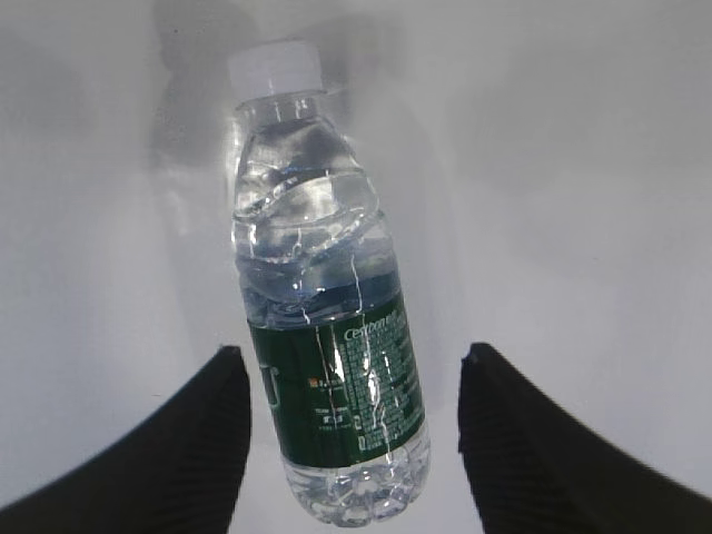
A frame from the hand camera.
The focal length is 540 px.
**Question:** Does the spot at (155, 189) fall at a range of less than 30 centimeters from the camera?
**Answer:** Yes

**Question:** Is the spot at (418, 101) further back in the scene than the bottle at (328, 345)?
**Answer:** Yes

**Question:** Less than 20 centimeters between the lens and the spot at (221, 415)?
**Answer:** Yes

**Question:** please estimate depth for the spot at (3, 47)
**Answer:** Roughly 20.0 centimeters

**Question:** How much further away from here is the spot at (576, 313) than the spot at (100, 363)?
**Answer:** Roughly 4.5 centimeters

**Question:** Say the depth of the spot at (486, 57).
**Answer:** Roughly 23.9 centimeters

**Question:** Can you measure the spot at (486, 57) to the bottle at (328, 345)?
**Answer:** Roughly 14.4 centimeters

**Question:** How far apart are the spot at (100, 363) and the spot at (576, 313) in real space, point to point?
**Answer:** Roughly 22.0 centimeters

